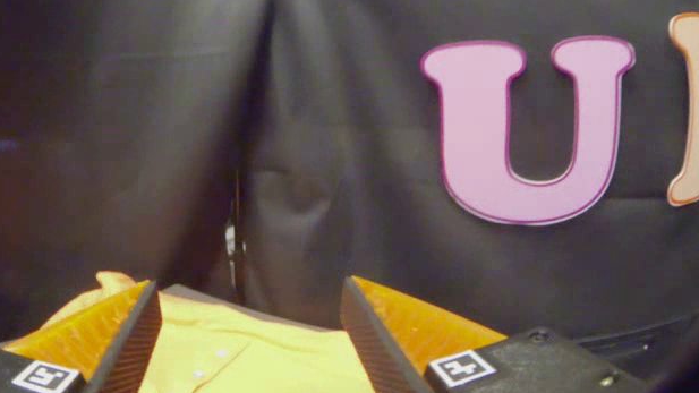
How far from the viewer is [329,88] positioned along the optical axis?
49.2 centimetres

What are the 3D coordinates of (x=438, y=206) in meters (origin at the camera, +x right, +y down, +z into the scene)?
(0.120, 0.019, 0.488)

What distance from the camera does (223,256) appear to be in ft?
2.116

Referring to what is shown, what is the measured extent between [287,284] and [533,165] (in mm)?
438

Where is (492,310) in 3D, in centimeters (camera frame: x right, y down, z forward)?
(21.7, 19.8, 49.9)

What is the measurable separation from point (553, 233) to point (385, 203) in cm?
24.0

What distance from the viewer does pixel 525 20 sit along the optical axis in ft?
1.213

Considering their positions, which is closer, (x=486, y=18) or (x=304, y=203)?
(x=486, y=18)

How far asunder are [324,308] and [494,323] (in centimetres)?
27.9

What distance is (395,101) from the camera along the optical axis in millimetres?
466

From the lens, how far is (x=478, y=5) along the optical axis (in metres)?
0.383

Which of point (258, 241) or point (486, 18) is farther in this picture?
point (258, 241)

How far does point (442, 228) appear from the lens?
0.492m

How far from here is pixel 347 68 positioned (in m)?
0.472

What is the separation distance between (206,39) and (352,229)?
0.392 meters

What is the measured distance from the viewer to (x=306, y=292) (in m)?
0.612

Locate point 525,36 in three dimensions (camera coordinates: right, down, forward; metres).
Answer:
(0.226, -0.201, 0.377)

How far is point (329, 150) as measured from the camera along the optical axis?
516 mm

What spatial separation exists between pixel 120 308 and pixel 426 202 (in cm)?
42.5

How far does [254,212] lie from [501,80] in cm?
43.8
